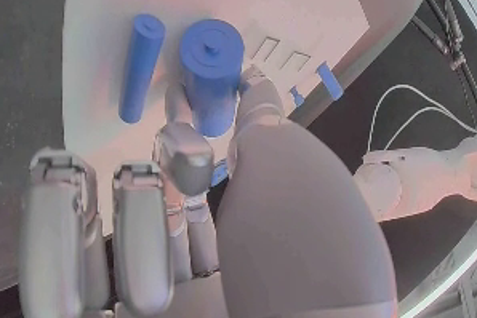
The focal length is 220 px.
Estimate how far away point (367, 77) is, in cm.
65.3
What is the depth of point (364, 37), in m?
0.322
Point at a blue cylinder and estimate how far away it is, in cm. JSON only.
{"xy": [146, 37], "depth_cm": 8.1}
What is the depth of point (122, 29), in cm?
8.6
